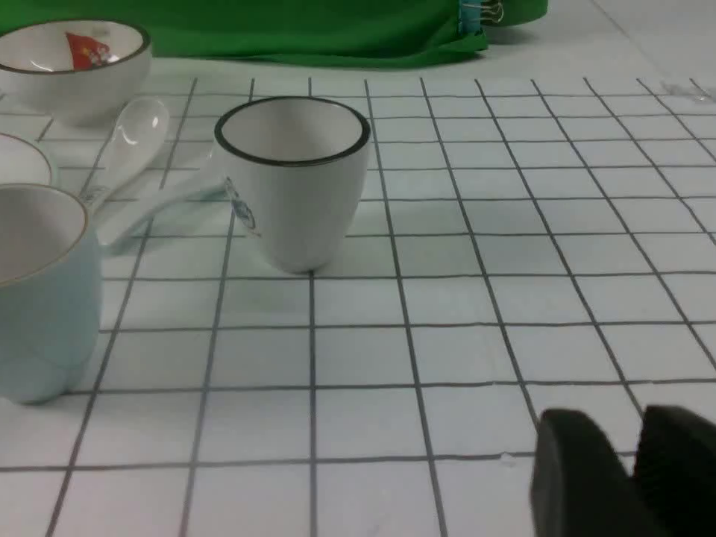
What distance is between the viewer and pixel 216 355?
314 millimetres

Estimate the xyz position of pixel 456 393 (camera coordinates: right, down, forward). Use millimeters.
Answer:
(44, 56, 299)

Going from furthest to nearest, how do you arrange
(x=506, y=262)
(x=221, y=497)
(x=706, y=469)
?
(x=506, y=262) → (x=221, y=497) → (x=706, y=469)

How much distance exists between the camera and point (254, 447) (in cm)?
27.5

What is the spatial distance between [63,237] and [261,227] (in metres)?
0.086

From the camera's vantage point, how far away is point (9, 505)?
0.253 metres

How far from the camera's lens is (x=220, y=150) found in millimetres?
317

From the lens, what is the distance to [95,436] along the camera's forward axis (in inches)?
10.94

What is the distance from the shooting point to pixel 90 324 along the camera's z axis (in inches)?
11.14

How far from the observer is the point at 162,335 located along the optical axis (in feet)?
1.062

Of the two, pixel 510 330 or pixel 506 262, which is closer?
pixel 510 330

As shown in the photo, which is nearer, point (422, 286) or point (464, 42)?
point (422, 286)

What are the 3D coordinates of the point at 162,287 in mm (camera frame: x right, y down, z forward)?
(-101, 10, 351)

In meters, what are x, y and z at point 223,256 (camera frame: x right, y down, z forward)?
(-0.074, -0.007, 0.373)

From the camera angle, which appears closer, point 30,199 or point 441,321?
point 30,199

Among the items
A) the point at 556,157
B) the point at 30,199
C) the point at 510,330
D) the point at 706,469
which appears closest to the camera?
the point at 706,469

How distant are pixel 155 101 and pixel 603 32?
0.437 m

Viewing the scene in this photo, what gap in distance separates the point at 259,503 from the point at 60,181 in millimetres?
264

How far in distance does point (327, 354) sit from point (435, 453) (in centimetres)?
7.1

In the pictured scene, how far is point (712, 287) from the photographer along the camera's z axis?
0.361 m

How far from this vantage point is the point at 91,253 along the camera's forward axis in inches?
10.55

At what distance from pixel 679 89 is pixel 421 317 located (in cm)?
36.4
